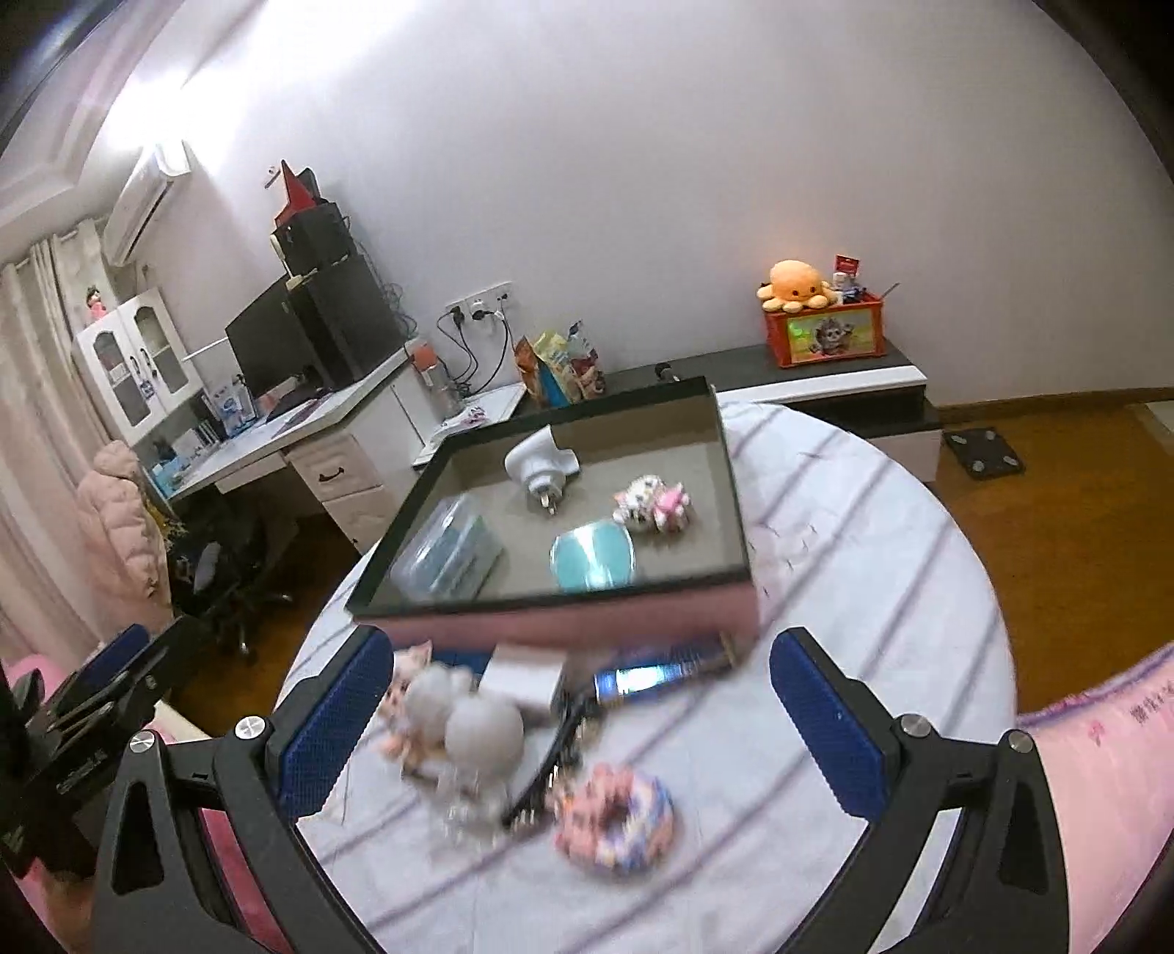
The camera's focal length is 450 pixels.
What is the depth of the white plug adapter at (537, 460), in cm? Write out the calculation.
Physical size ≈ 5.4 cm
Opposite edges: (521, 444), (564, 487)
Size in the image = sqrt((564 - 521)^2 + (487 - 444)^2) = 61 px
Distance from the camera = focal length * physical size / size in the image = 450 * 5.4 / 61 = 39.8 cm
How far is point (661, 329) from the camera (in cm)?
129.4
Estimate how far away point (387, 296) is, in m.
1.355
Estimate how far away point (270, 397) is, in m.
1.670
